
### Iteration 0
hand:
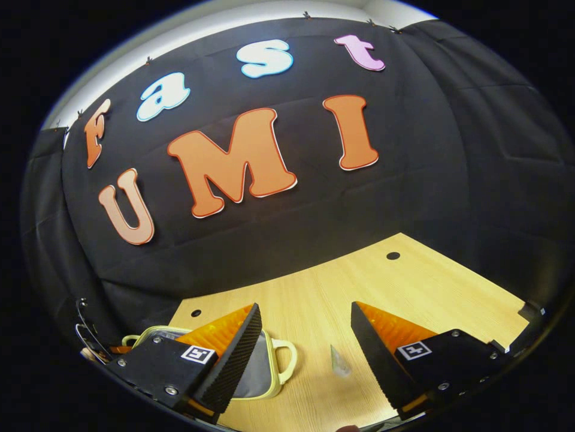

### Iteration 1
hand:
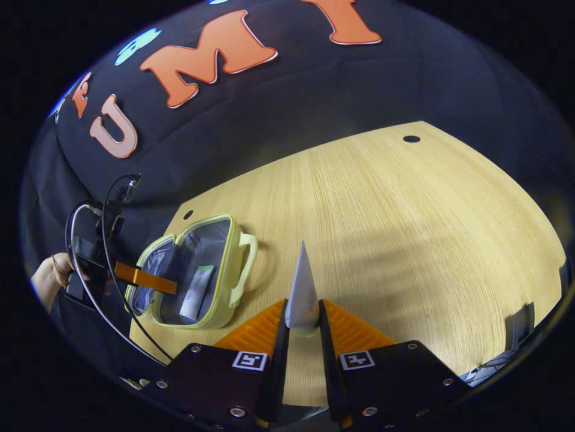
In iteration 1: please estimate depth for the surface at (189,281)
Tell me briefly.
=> Around 40.6cm.
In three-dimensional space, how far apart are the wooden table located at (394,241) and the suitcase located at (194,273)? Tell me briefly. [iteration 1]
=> Around 44.6cm, point to point.
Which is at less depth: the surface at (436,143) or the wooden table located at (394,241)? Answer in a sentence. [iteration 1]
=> The wooden table located at (394,241) is nearer.
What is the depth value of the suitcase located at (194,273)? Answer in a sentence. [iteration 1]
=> The depth is 42.1cm.
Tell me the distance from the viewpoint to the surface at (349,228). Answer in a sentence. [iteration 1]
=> It's 34.1cm away.
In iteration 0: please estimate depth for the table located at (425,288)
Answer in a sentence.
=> Its depth is about 40.9cm.
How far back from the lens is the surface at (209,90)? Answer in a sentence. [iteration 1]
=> The depth is 40.7cm.
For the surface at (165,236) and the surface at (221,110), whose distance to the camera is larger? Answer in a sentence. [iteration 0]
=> That would be the surface at (165,236).
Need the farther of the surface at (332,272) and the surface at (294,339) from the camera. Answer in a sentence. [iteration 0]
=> The farther one is the surface at (332,272).
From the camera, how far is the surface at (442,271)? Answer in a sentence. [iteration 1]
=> The depth is 20.5cm.
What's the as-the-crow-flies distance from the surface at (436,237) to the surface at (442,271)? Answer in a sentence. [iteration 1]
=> That's roughly 6.6cm.
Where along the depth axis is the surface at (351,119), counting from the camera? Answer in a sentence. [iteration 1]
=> The camera is 51.5cm from the surface at (351,119).
